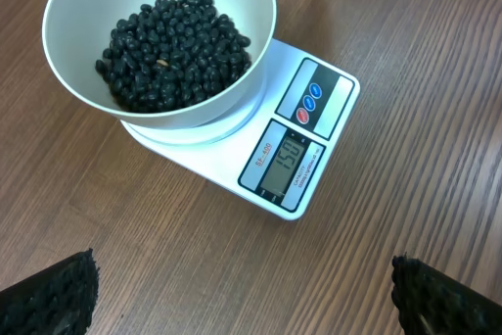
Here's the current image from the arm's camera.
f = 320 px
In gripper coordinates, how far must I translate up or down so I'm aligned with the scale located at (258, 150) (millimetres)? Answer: down: 43
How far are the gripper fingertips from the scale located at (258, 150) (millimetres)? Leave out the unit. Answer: 188
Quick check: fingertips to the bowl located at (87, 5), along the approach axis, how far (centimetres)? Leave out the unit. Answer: 21
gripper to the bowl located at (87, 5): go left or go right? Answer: left
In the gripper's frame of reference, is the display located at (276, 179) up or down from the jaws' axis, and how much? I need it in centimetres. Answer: down: 6
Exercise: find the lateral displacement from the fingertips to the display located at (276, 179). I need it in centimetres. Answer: right: 2
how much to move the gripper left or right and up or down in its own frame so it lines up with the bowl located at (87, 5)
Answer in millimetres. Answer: left: 134, up: 72
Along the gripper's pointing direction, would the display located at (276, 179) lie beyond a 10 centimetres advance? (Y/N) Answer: Y.
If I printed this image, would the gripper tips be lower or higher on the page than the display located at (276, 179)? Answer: Lower.
